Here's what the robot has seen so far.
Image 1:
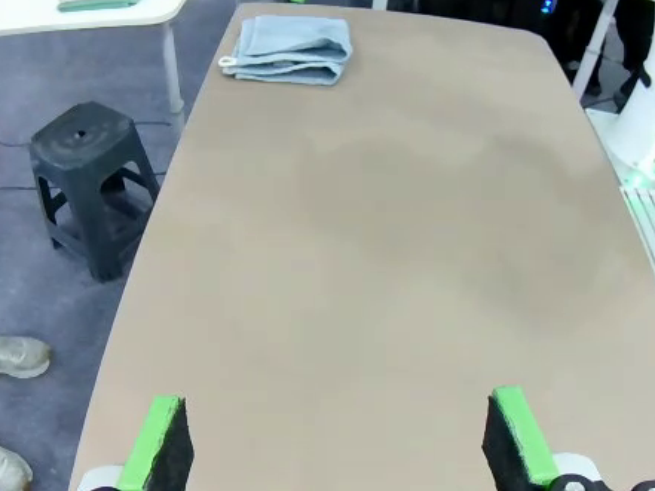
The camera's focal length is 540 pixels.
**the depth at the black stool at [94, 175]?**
Around 53.0 inches

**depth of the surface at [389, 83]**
Around 30.8 inches

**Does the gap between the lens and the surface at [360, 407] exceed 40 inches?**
No

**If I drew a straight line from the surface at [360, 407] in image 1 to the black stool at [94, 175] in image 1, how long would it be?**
Around 45.5 inches

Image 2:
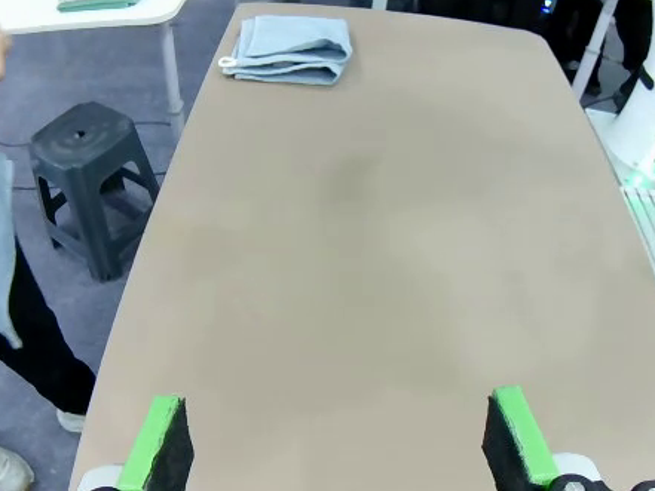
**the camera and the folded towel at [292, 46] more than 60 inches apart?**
No

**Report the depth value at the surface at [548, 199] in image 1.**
Around 25.2 inches

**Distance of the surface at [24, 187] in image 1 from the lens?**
Around 72.6 inches

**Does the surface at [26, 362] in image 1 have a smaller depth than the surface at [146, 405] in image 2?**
No

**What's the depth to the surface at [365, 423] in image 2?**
Around 17.3 inches

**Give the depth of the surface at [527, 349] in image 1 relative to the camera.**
Around 19.5 inches

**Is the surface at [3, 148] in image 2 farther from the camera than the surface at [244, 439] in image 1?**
Yes

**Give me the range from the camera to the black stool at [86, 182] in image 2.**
Around 52.4 inches

